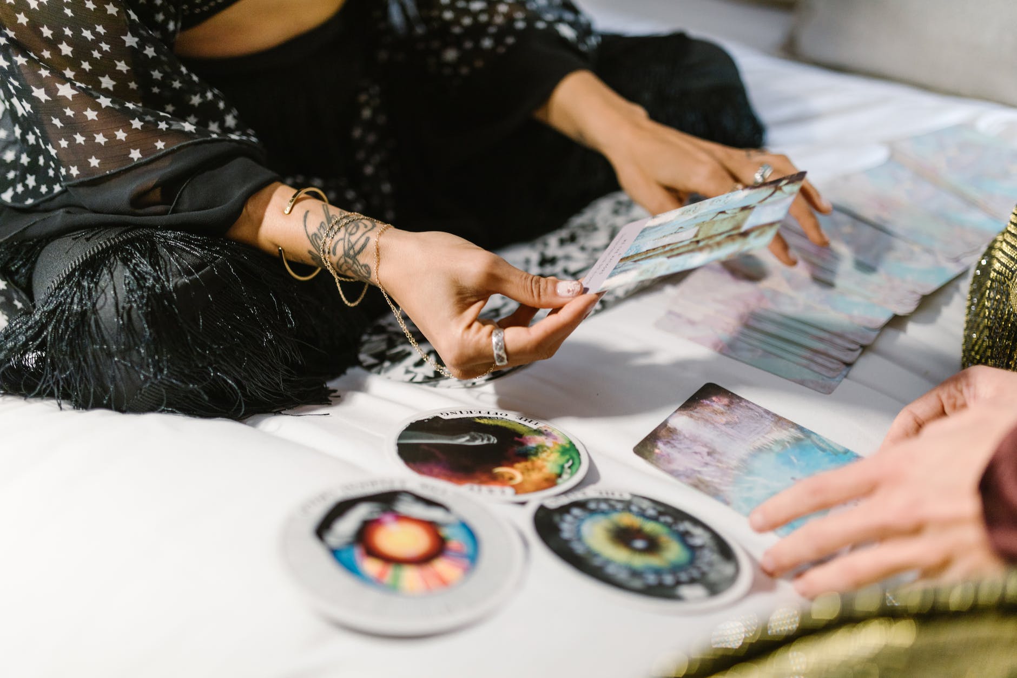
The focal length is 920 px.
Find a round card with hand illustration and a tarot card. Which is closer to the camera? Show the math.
Round card with hand illustration: at (491, 453), depth ≈ 53.4 cm
Tarot card: at (401, 556), depth ≈ 44.2 cm
Comparison: 44.2 < 53.4
Closer to the camera: tarot card
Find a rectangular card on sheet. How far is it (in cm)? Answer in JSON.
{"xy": [737, 449], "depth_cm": 56.0}
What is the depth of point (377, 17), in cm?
80.1
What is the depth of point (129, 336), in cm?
54.7
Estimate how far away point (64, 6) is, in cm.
56.4
